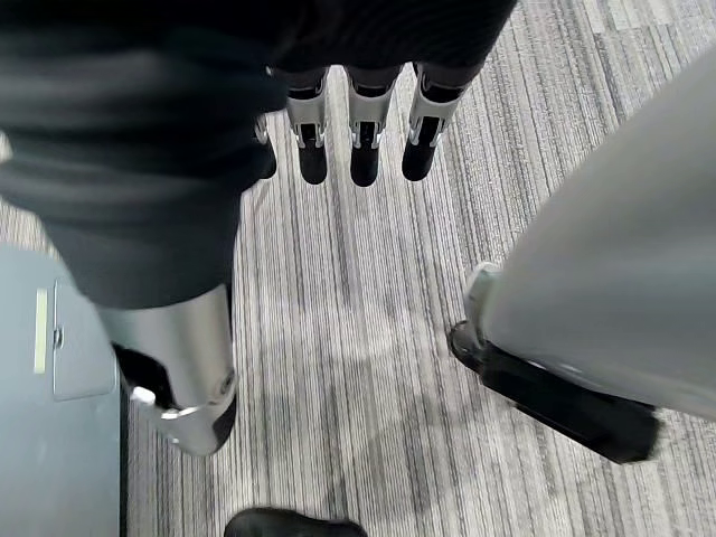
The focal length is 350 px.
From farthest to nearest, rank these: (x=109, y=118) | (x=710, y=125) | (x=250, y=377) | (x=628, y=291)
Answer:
(x=250, y=377) > (x=628, y=291) > (x=710, y=125) > (x=109, y=118)

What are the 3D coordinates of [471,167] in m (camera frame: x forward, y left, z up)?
(0.522, -0.193, 0.174)

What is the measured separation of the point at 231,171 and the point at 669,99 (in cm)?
9.3

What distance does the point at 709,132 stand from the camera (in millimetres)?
68

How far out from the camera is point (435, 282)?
49.6cm

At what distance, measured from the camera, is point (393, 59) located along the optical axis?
7.5cm

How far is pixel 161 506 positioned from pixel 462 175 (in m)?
0.63

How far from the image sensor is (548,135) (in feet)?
1.69

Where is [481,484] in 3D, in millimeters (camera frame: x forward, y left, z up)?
(452, -180, -254)

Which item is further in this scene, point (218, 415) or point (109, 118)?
point (218, 415)

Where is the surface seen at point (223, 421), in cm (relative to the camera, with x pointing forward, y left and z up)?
(8.6, 2.8, -3.3)

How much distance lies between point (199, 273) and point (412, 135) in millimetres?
124

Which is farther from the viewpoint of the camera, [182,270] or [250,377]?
[250,377]

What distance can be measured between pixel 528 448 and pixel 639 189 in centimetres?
47.2

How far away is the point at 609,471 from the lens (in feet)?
1.46

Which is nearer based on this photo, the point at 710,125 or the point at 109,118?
the point at 109,118

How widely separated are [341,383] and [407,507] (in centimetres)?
17.4

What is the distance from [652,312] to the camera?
8.6 centimetres

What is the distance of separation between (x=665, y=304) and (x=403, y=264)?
425mm

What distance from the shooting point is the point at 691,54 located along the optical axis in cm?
51.3

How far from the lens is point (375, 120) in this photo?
150mm

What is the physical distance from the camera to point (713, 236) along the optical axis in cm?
7.2

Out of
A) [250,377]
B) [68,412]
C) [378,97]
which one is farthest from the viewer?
[250,377]
